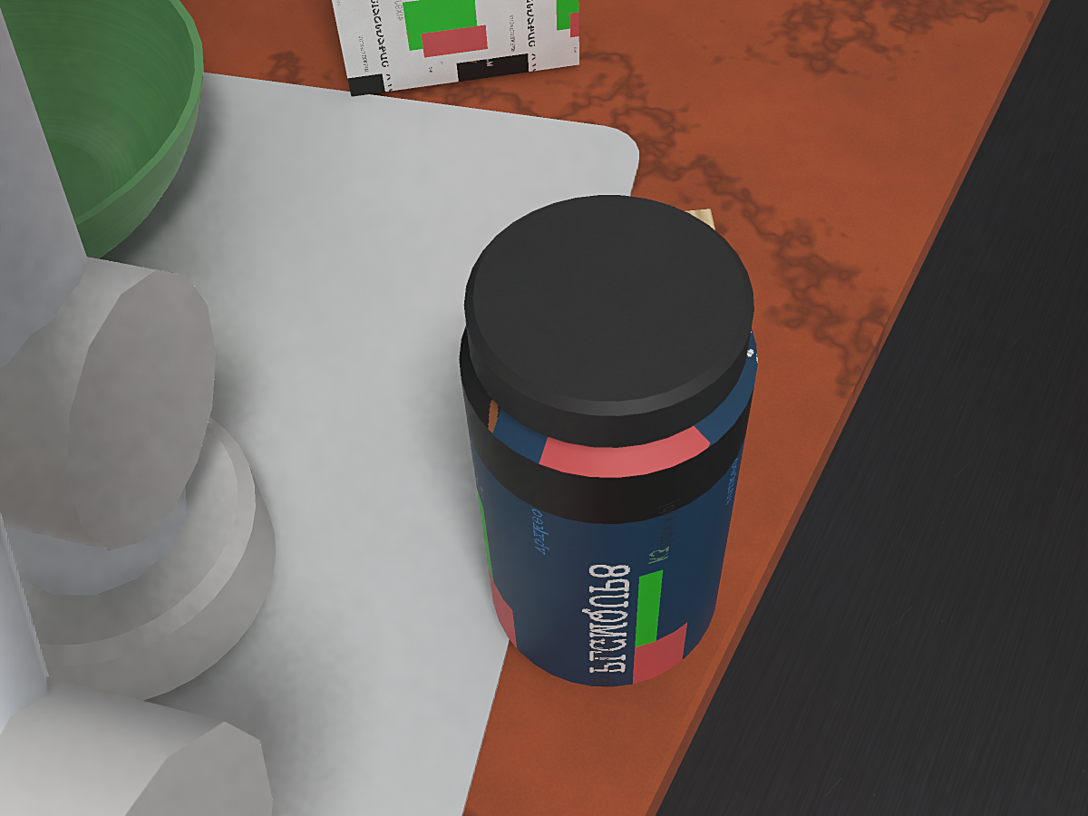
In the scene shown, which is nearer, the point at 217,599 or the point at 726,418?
the point at 726,418

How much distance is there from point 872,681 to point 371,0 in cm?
91.7

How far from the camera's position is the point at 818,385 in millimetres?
406

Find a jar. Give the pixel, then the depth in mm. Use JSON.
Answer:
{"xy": [607, 429], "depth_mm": 243}

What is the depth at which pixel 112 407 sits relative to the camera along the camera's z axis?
271mm

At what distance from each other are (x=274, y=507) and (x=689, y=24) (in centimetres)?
27.2

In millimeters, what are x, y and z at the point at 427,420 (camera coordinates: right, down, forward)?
(-37, 4, 400)

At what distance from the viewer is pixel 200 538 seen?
0.337 meters

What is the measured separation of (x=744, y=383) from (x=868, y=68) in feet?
0.920

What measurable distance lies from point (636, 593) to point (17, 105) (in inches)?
6.67

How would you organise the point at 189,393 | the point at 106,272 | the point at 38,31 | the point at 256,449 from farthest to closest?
the point at 38,31, the point at 256,449, the point at 189,393, the point at 106,272

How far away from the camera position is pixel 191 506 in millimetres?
343

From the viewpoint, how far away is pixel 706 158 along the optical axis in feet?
1.539

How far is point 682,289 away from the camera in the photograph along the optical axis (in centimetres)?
25.5

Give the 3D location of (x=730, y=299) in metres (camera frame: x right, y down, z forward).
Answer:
(0.038, -0.022, 0.253)

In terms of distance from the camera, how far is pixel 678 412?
0.244m

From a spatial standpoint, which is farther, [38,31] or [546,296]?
[38,31]

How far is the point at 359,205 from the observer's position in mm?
458
